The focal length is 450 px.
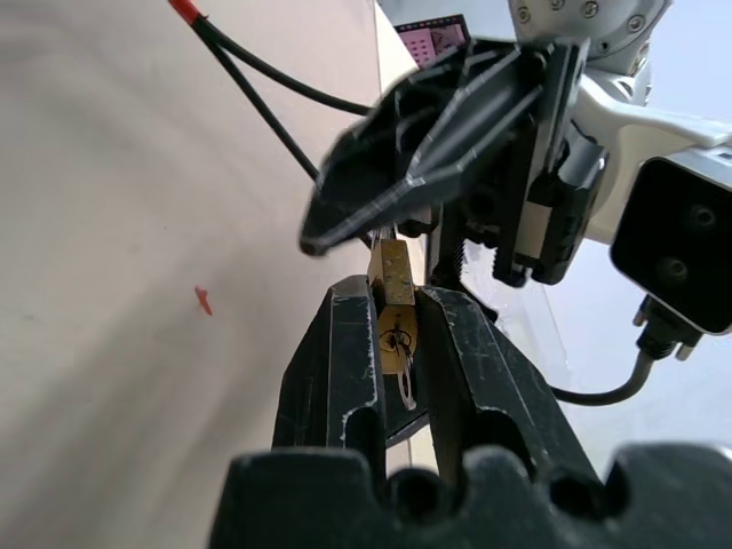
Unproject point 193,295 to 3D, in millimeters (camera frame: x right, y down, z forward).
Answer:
(-83, 12, 218)

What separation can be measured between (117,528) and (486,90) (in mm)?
189

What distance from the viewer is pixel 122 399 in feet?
0.573

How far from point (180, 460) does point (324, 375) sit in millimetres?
155

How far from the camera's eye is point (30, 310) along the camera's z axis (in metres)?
0.156

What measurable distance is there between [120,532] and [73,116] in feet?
0.562

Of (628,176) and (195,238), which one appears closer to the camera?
(628,176)

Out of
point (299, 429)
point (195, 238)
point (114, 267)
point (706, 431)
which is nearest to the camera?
point (299, 429)

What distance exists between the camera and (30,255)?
161 millimetres

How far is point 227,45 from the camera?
0.629ft

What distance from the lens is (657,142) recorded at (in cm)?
13.1

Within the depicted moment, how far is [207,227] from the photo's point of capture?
23.9cm

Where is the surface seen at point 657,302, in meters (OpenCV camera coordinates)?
(0.098, 0.011, 0.151)

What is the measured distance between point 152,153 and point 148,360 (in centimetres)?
10.4

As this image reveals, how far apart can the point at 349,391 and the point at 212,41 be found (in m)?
0.185

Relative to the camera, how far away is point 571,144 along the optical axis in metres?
0.131

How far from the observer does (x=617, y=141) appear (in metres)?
0.136

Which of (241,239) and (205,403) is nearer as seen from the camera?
(205,403)

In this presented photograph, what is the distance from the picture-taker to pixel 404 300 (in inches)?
3.74

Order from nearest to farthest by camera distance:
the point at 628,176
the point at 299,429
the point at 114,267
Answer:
the point at 299,429
the point at 628,176
the point at 114,267

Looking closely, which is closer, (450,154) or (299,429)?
(299,429)

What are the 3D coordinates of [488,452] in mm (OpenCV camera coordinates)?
(15, 23, 56)
